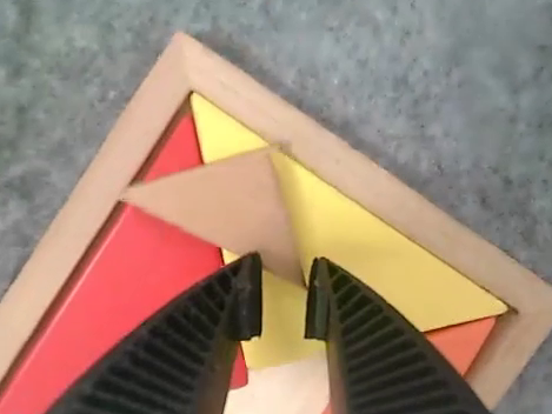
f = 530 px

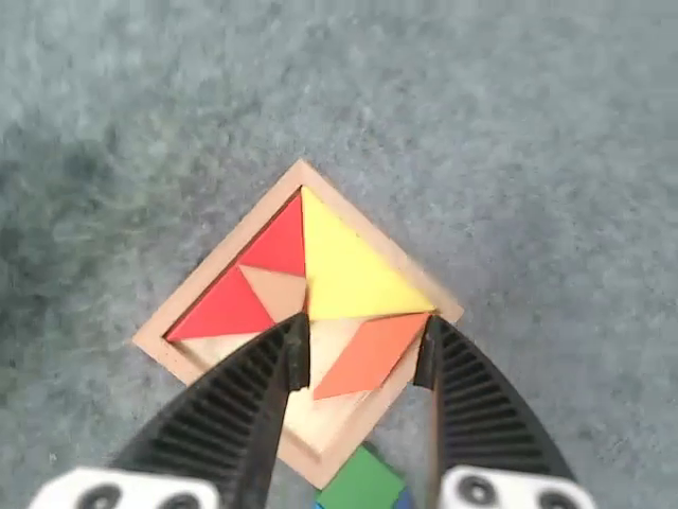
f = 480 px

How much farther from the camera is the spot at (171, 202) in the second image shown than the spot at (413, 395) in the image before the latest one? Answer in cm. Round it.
16 cm
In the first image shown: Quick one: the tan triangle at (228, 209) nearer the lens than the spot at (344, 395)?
No
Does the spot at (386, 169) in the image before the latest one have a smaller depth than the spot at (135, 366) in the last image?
Yes
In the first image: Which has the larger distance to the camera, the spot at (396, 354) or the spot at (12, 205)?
The spot at (12, 205)
